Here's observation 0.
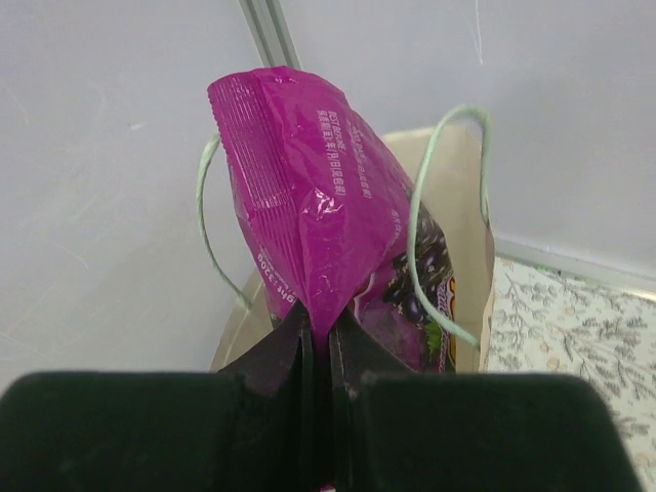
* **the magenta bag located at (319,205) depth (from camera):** 11.3 cm
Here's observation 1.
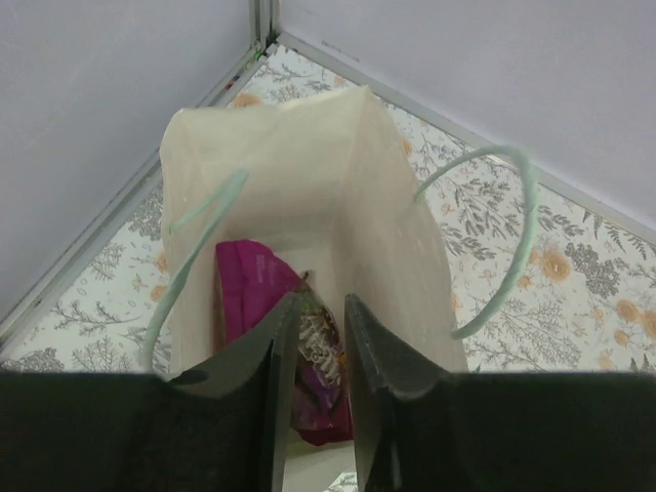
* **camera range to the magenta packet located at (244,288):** 31.8 cm
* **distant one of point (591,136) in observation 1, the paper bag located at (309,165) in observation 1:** point (591,136) in observation 1
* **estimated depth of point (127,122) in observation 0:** 35.5 cm
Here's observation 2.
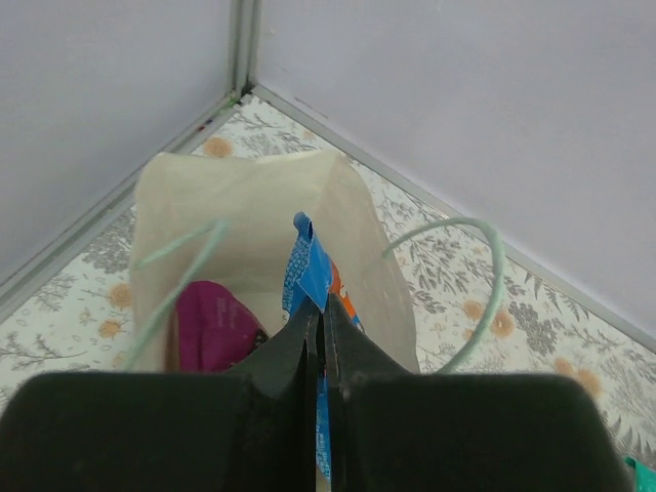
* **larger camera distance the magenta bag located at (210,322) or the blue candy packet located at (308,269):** the magenta bag
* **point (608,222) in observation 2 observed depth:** 51.6 cm
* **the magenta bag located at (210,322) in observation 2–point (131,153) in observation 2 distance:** 30.8 cm
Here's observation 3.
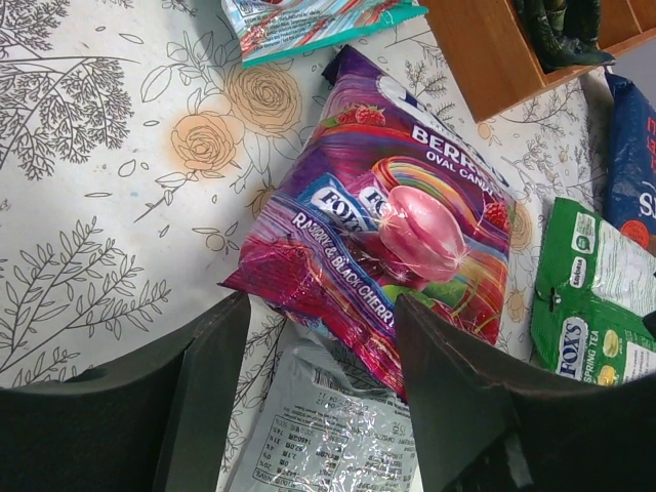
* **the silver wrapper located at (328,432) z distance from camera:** 16.0 cm
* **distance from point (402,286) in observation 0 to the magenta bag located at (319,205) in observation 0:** 5.3 cm
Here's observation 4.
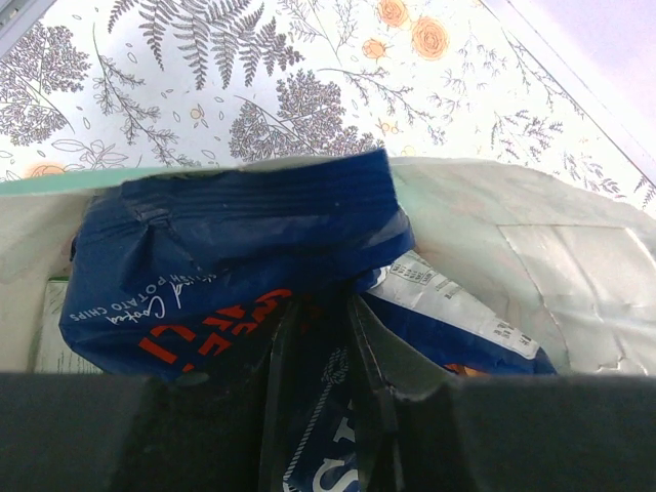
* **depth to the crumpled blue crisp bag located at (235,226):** 12.6 cm
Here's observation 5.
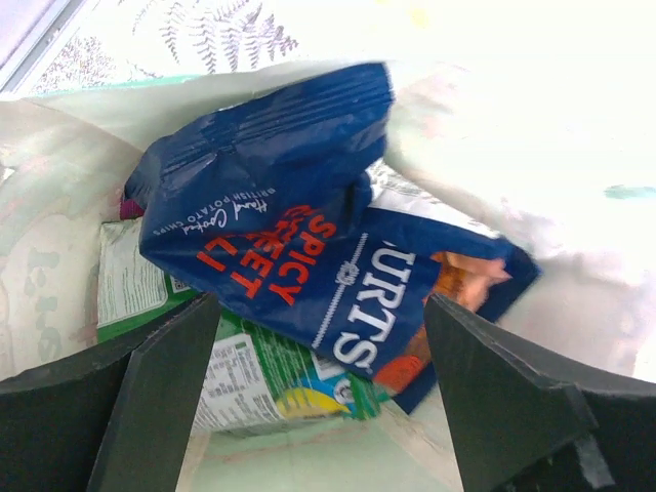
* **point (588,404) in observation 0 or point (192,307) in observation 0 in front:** point (588,404) in observation 0
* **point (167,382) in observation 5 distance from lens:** 10.3 cm
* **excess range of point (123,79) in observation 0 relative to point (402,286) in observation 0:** 19.3 cm
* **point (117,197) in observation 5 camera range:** 19.8 cm
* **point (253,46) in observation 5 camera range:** 35.6 cm
